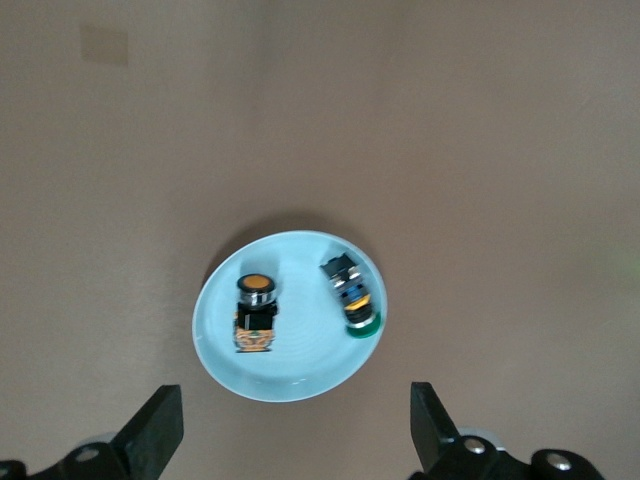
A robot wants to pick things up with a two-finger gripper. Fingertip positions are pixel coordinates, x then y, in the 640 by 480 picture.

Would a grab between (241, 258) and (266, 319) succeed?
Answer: No

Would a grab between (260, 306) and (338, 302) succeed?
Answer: No

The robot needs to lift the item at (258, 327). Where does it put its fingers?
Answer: [[223, 309], [285, 308]]

